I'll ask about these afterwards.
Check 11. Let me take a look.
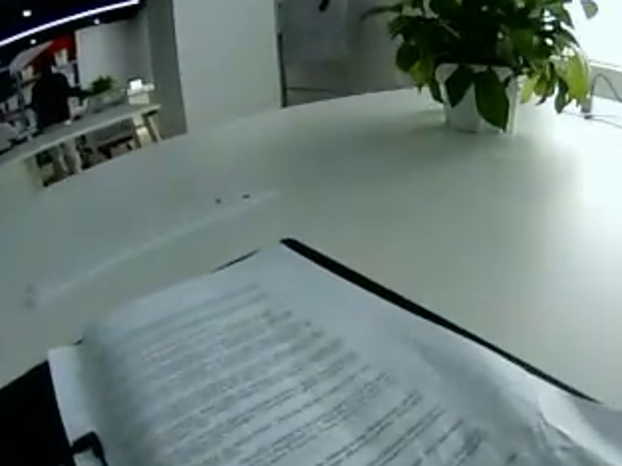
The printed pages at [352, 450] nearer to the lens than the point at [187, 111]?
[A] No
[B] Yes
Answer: B
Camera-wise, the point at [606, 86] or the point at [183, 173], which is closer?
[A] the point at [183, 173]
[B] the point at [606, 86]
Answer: A
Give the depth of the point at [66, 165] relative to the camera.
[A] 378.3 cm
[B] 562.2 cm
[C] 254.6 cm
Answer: A
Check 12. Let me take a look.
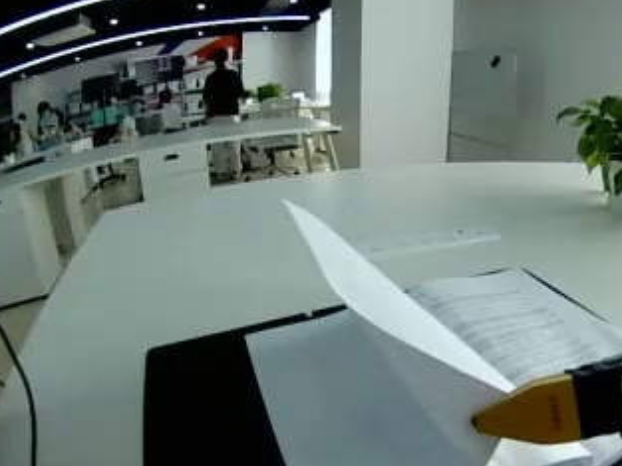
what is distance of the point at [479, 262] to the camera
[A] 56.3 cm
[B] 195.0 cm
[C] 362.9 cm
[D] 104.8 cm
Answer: A
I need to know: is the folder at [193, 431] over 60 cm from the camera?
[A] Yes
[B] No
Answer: B
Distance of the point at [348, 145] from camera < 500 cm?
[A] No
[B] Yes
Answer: B
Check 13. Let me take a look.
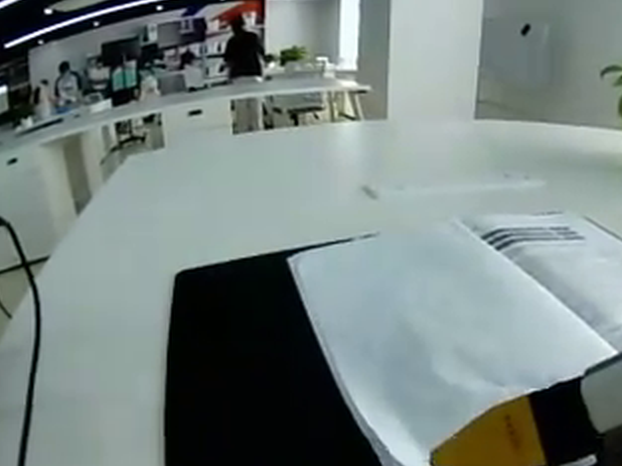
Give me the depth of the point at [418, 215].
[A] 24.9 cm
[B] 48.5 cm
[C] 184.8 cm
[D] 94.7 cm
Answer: B
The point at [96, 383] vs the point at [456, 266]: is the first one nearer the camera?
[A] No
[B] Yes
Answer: B
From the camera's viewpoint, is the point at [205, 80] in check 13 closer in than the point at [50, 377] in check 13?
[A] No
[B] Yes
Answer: A
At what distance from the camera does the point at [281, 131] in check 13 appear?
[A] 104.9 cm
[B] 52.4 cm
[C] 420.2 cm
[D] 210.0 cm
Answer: A
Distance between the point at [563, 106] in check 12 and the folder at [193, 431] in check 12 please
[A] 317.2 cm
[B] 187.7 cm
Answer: A
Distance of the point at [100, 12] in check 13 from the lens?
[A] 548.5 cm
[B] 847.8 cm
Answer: A
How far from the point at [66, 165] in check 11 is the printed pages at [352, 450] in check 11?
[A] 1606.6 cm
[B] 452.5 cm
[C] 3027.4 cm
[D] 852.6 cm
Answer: B
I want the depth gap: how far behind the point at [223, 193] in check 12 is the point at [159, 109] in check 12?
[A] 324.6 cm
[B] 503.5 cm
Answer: A
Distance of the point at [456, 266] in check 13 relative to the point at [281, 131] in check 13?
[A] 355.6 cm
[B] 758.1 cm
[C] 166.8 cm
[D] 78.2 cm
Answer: D
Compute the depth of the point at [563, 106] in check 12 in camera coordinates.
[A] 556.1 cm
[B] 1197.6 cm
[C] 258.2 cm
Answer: C
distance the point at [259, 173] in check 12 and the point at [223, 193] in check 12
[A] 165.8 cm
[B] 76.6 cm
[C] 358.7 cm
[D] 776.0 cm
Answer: C
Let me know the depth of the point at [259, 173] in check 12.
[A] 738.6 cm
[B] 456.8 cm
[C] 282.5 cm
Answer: B
